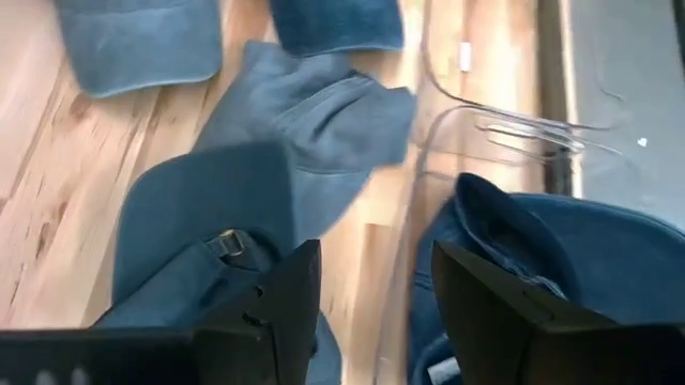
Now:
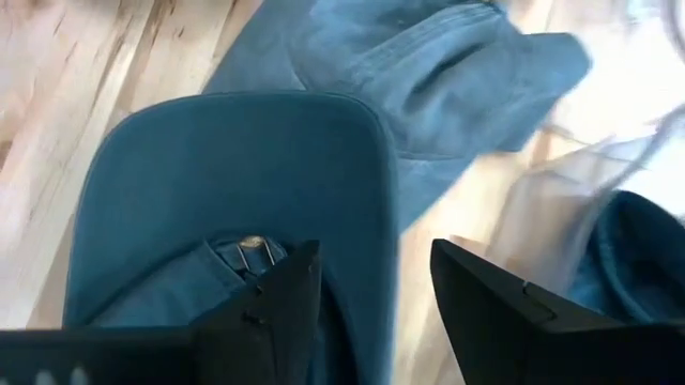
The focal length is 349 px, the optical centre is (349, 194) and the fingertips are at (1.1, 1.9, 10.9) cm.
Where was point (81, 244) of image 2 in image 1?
[120, 252]
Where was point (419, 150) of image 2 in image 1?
[329, 167]
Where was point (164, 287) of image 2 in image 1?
[175, 269]
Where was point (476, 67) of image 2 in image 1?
[351, 112]
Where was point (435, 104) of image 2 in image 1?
[329, 137]
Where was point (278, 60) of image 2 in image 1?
[235, 126]
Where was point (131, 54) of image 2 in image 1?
[141, 137]
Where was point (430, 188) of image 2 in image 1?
[345, 193]
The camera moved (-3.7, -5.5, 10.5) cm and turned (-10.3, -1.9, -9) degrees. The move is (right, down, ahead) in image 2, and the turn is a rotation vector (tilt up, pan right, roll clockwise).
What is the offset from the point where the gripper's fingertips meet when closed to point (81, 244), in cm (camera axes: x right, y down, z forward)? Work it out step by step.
Same point in image 1: (120, 252)
Lens distortion: small
Without the rotation = (120, 252) rotated by (10.3, 1.9, 9) degrees = (136, 154)
Parallax in y = 154 − 244 = -90 px
Pixels from centre = 154 − 194 = -40 px
Depth = (focal length × move down − pixels from centre × move ahead) ÷ parallax = (349 × (-5.5) − (-40) × 10.5) ÷ (-90) = (-1919.5 − (-420)) ÷ (-90) = -1499.5 ÷ (-90) = 16.7 cm
Right of the camera ≈ -13.0 cm
Down from the camera ≈ 2.4 cm
From the fingertips = (right, down, depth) − fingertips = (-13.0, 2.4, 16.7) − (1.1, 1.9, 10.9) = (-14.1, 0.5, 5.8) cm
Between the fingers? no
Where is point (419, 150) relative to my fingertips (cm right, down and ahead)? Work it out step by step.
Same point in image 1: (329, 167)
Lens distortion: small
Without the rotation = (329, 167) rotated by (10.3, 1.9, 9) degrees = (350, 101)
Parallax in x = 350 − 419 = -69 px
Pixels from centre = 350 − 349 = 1 px
Depth = (focal length × move right − pixels from centre × move ahead) ÷ parallax = (349 × (-3.7) − 1 × 10.5) ÷ (-69) = (-1291.3 − 10.5) ÷ (-69) = -1301.8 ÷ (-69) = 18.9 cm
Right of the camera = (x − centre x) × depth ÷ focal length = (419 − 349) × 18.9 ÷ 349 = 3.8 cm
Down from the camera = (y − centre y) × depth ÷ focal length = (150 − 194) × 18.9 ÷ 349 = -2.4 cm
From the fingertips = (right, down, depth) − fingertips = (3.8, -2.4, 18.9) − (1.1, 1.9, 10.9) = (2.7, -4.3, 8.0) cm
Between the fingers? no
